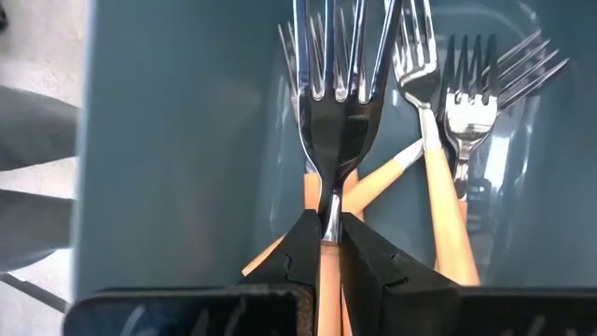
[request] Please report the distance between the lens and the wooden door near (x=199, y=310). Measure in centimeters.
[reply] I can't spot any wooden door.
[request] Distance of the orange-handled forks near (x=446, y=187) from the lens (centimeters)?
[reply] Approximately 15.8 centimetres.
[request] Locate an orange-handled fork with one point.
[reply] (x=328, y=140)
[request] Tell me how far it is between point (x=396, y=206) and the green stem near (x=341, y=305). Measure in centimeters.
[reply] I can't answer that: there isn't a green stem in the photo.
